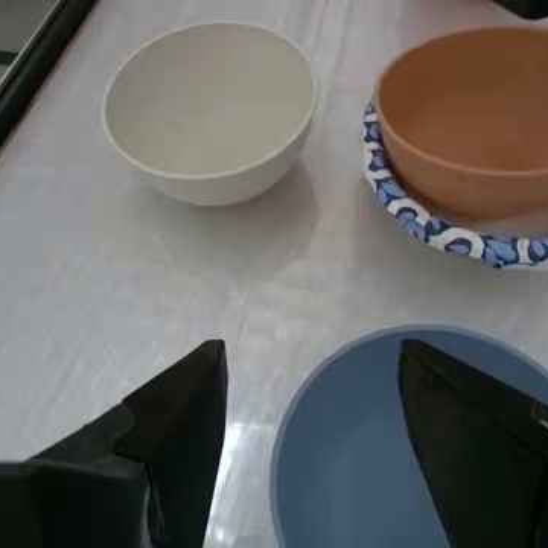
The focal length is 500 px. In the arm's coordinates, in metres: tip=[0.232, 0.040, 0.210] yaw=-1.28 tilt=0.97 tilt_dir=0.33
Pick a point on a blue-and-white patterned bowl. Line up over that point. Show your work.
Blue-and-white patterned bowl: pixel (490, 245)
Where the gripper would land: (308, 509)
Offset right in the image ~ 0.110 m
Offset up in the image ~ 0.128 m
Image right, in the arm's axes = (cos(yaw), sin(yaw)) = (cos(-1.28), sin(-1.28)) = (0.287, -0.958)
Image up, in the arm's axes = (-sin(yaw), cos(yaw)) = (0.958, 0.287)
Move = offset right * image right + offset up * image up = 0.110 * (0.287, -0.958) + 0.128 * (0.958, 0.287) = (0.154, -0.069) m
Goal = tip + move = (0.232, 0.040) + (0.154, -0.069) = (0.386, -0.029) m
Length of the move = sqrt(0.154**2 + (-0.069)**2) = 0.169 m
Lined up to begin with (within 0.02 m)? 0.169 >= 0.02, so no
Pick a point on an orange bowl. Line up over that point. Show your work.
Orange bowl: pixel (506, 113)
Where the gripper would land: (308, 509)
Offset right in the image ~ 0.155 m
Offset up in the image ~ 0.252 m
Image right, in the arm's axes = (cos(yaw), sin(yaw)) = (cos(-1.28), sin(-1.28)) = (0.287, -0.958)
Image up, in the arm's axes = (-sin(yaw), cos(yaw)) = (0.958, 0.287)
Move = offset right * image right + offset up * image up = 0.155 * (0.287, -0.958) + 0.252 * (0.958, 0.287) = (0.286, -0.076) m
Goal = tip + move = (0.232, 0.040) + (0.286, -0.076) = (0.518, -0.036) m
Length of the move = sqrt(0.286**2 + (-0.076)**2) = 0.296 m
Lined up to begin with (within 0.02 m)? 0.296 >= 0.02, so no
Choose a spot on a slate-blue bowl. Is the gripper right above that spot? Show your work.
Slate-blue bowl: pixel (356, 449)
Where the gripper would land: (308, 509)
Offset right in the image ~ 0.028 m
Offset up in the image ~ 0.032 m
Image right, in the arm's axes = (cos(yaw), sin(yaw)) = (cos(-1.28), sin(-1.28)) = (0.287, -0.958)
Image up, in the arm's axes = (-sin(yaw), cos(yaw)) = (0.958, 0.287)
Move = offset right * image right + offset up * image up = 0.028 * (0.287, -0.958) + 0.032 * (0.958, 0.287) = (0.039, -0.018) m
Goal = tip + move = (0.232, 0.040) + (0.039, -0.018) = (0.271, 0.022) m
Length of the move = sqrt(0.039**2 + (-0.018)**2) = 0.043 m
Lined up (within 0.02 m)? 0.043 >= 0.02, so no
